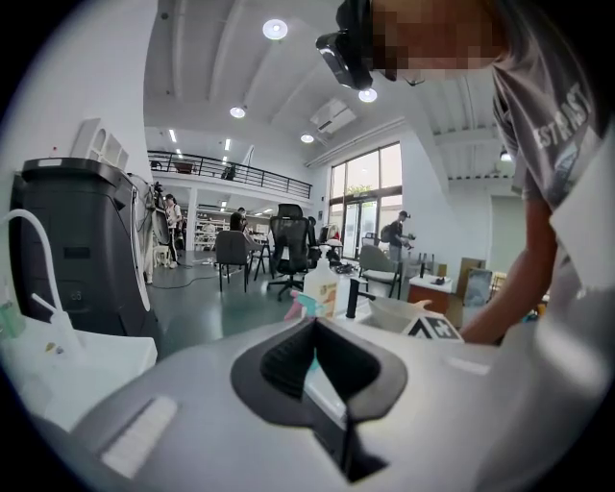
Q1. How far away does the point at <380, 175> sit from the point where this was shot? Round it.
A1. 4.6 m

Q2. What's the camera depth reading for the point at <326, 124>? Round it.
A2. 4.0 m

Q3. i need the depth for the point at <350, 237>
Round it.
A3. 5.7 m

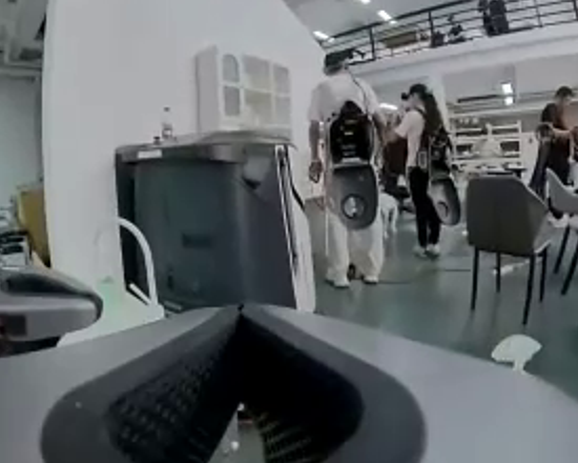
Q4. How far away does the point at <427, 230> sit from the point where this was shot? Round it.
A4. 3.0 m

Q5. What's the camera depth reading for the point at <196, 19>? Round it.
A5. 2.2 m

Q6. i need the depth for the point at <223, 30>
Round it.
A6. 2.4 m

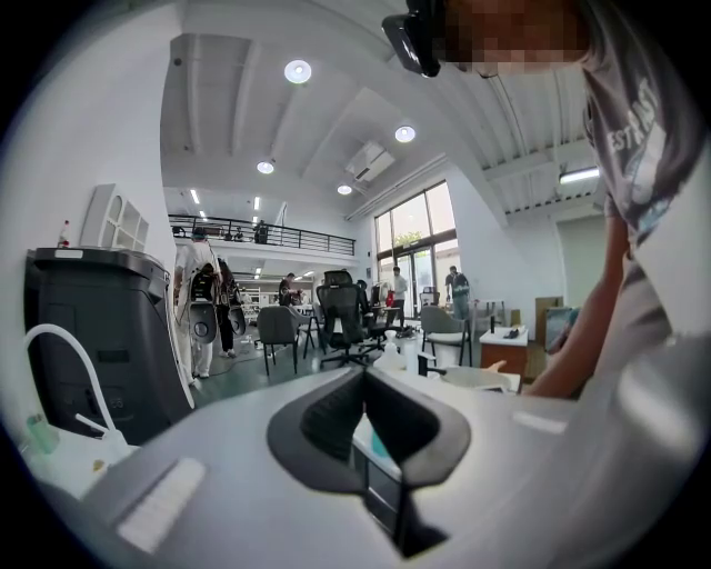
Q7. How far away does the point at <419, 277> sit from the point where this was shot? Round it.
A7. 5.4 m

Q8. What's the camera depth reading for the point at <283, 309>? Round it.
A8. 1.7 m

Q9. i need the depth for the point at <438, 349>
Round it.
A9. 2.5 m

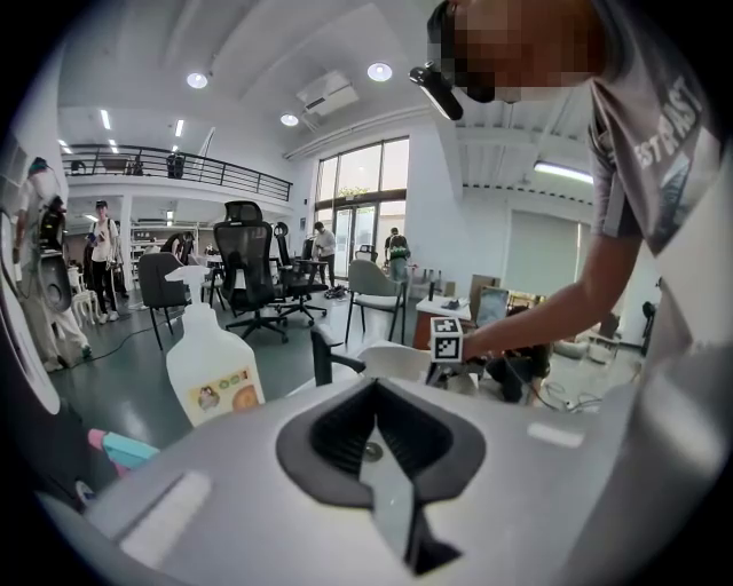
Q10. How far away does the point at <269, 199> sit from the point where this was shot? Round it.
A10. 4.9 m

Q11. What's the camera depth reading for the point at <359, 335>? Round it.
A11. 1.9 m

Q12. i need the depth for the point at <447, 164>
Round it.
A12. 2.1 m

